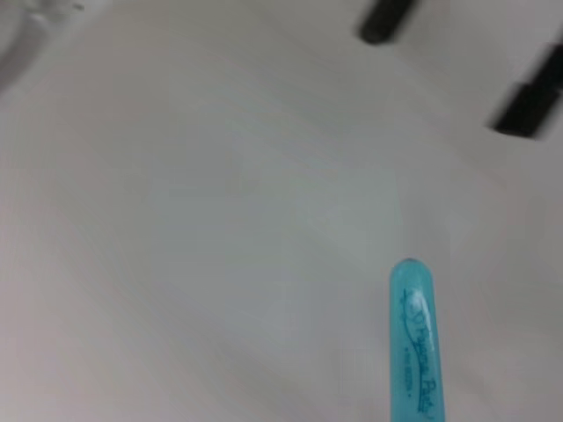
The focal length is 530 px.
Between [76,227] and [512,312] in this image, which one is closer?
[76,227]

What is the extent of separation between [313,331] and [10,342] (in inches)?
5.06

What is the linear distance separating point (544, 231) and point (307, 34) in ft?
0.521

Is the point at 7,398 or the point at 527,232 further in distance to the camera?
the point at 527,232

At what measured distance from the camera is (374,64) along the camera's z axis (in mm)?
265

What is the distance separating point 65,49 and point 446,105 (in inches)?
7.18

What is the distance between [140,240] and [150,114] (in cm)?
5.6

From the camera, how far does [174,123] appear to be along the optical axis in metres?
0.241

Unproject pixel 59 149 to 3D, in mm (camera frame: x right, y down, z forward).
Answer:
(-97, -27, 230)

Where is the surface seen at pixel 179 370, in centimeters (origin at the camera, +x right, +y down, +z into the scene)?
(-4.7, 6.9, 23.3)

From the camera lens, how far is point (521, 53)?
0.285 m

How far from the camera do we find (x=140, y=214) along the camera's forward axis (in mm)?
235

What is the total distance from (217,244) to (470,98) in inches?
5.90

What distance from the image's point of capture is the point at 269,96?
0.826ft

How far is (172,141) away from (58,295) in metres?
0.082

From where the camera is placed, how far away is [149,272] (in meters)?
0.234

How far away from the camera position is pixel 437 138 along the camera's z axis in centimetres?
27.0

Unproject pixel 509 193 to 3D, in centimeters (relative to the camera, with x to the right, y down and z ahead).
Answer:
(11.5, -1.0, 27.8)

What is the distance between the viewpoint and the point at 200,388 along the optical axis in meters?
0.235

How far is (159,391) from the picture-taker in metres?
0.231

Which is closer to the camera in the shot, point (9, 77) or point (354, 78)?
point (9, 77)
